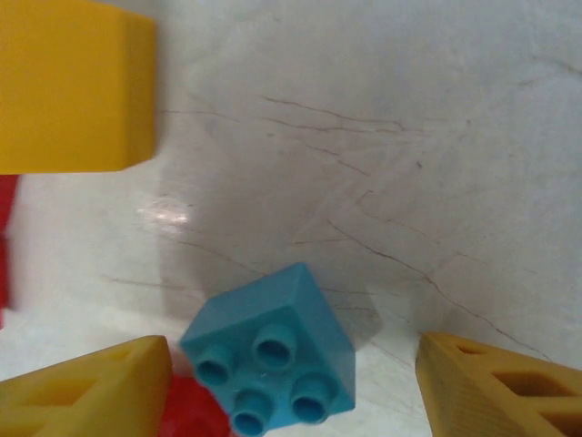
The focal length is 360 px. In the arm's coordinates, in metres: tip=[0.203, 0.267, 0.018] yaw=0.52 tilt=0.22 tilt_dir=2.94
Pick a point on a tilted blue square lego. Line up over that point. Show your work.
Tilted blue square lego: at (274, 360)
Where the gripper would land: (292, 354)
Error right in the picture: about -0.002 m
Error up in the picture: about 0.009 m
Picture right, in the arm's axes = (cos(yaw), sin(yaw)) = (cos(0.52), sin(0.52)) = (0.868, 0.497)
Picture up, in the arm's axes = (-sin(yaw), cos(yaw)) = (-0.497, 0.868)
Move = error right * picture right + error up * picture up = -0.002 * (0.868, 0.497) + 0.009 * (-0.497, 0.868) = (-0.006, 0.007) m
Goal = tip + move = (0.203, 0.267) + (-0.006, 0.007) = (0.197, 0.274) m
Distance to move = sqrt((-0.006)^2 + 0.007^2) = 0.009 m
Lined up before moving (within 0.02 m)? 0.009 < 0.02, so yes
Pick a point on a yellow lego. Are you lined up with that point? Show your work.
Yellow lego: at (74, 87)
Where the gripper would land: (292, 354)
Error right in the picture: about -0.039 m
Error up in the picture: about 0.065 m
Picture right, in the arm's axes = (cos(yaw), sin(yaw)) = (cos(0.52), sin(0.52)) = (0.868, 0.497)
Picture up, in the arm's axes = (-sin(yaw), cos(yaw)) = (-0.497, 0.868)
Move = error right * picture right + error up * picture up = -0.039 * (0.868, 0.497) + 0.065 * (-0.497, 0.868) = (-0.066, 0.037) m
Goal = tip + move = (0.203, 0.267) + (-0.066, 0.037) = (0.137, 0.304) m
Distance to move = sqrt((-0.066)^2 + 0.037^2) = 0.076 m
Lined up (within 0.02 m)? 0.076 >= 0.02, so no
